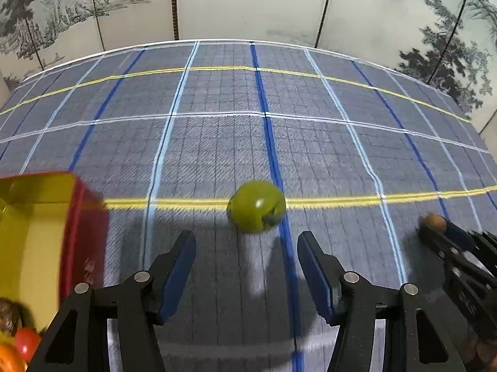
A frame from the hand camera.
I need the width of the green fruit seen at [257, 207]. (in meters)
~0.04 m
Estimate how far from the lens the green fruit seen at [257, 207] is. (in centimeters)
~13 cm
